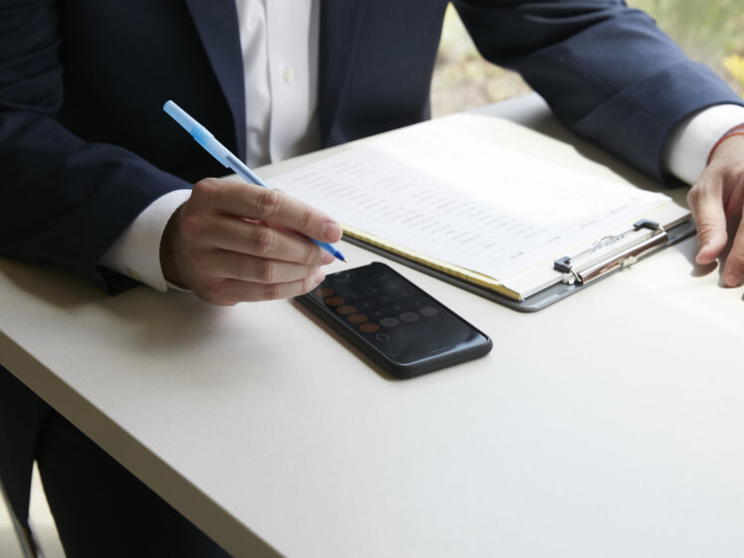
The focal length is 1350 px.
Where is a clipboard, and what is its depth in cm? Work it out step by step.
Location: (487, 207)
Edge pixels: (270, 180), (690, 234)
Size in pixels = √((690 - 270)² + (234 - 180)²) = 423 px
True size ≈ 29.0 cm
Depth = focal length × true size / size in pixels = 1350 × 29.0 / 423 = 92.6 cm
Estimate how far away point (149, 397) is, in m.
0.747
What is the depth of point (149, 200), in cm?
85.3
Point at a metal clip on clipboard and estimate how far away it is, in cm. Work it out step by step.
Location: (612, 253)
Edge pixels: (563, 275), (663, 229)
Size in pixels = √((663 - 563)² + (275 - 229)²) = 110 px
True size ≈ 7.1 cm
Depth = focal length × true size / size in pixels = 1350 × 7.1 / 110 = 87.1 cm
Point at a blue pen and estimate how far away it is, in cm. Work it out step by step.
Location: (226, 156)
Edge pixels: (166, 102), (345, 260)
Size in pixels = √((345 - 166)² + (260 - 102)²) = 239 px
True size ≈ 13.7 cm
Depth = focal length × true size / size in pixels = 1350 × 13.7 / 239 = 77.4 cm
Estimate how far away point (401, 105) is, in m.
1.192
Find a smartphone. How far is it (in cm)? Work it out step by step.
Location: (395, 321)
Edge pixels: (315, 287), (478, 357)
Size in pixels = √((478 - 315)² + (357 - 287)²) = 177 px
True size ≈ 10.5 cm
Depth = focal length × true size / size in pixels = 1350 × 10.5 / 177 = 80.1 cm
